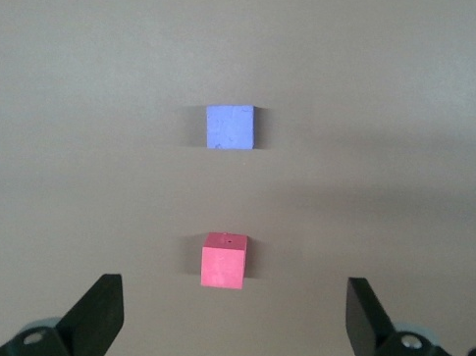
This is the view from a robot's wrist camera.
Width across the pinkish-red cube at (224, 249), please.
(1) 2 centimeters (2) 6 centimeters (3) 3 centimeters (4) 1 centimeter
2

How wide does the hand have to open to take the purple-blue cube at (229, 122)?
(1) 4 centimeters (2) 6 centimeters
2

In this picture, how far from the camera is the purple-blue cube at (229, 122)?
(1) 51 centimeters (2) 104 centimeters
1

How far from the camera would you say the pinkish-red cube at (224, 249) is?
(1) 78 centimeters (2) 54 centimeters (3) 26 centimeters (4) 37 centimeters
2

